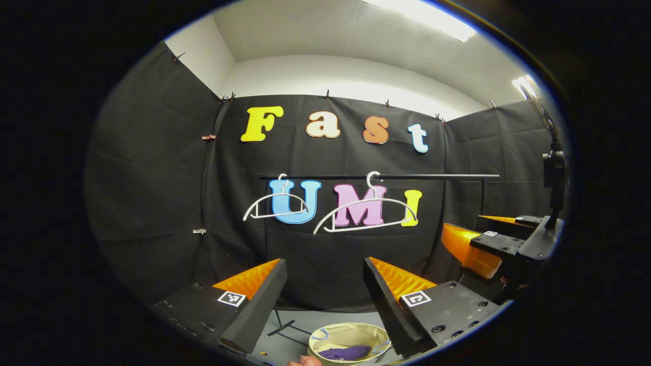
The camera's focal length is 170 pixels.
Relative to the camera, is the spot at <225, 85> farther off than the spot at <460, 205>? Yes or no?
yes
Please identify which of the spot at <415, 83> and the spot at <214, 139> is nearest the camera.
spot at <214, 139>
Tell me how far it is between the spot at <214, 139> and the spot at <225, 85>. Measure in inches. Number only.
38.4
How far is the spot at <369, 75> from where the picture was taken? Measure in inches. Number only.
50.9
What distance separates the spot at <437, 231> from the camera? Measure in inches. Number only.
42.9
Let me know the depth of the spot at <285, 141>. Measure in inches. Number only.
39.5
